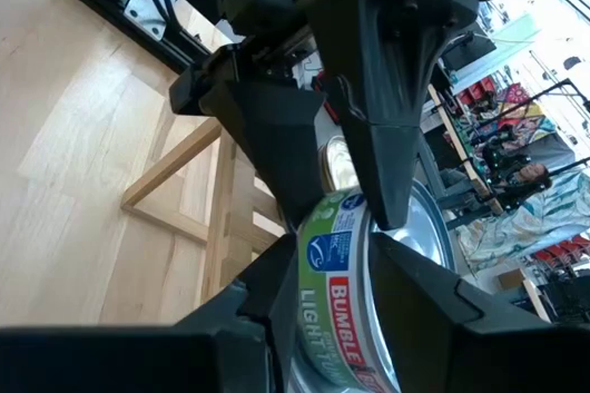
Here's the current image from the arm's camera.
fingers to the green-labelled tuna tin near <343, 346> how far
1.3 inches
